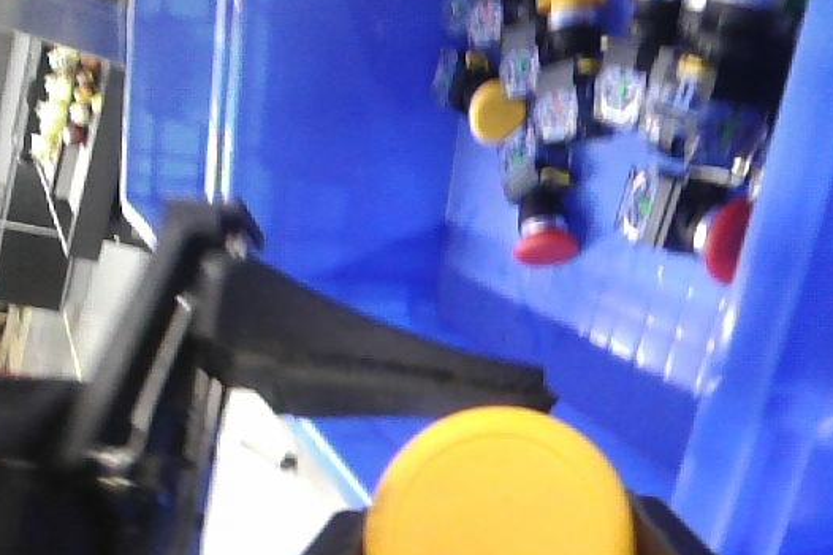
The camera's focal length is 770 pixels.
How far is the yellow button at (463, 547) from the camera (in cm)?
9.7
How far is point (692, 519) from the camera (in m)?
0.163
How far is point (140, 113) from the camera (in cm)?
80.3
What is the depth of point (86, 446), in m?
0.146
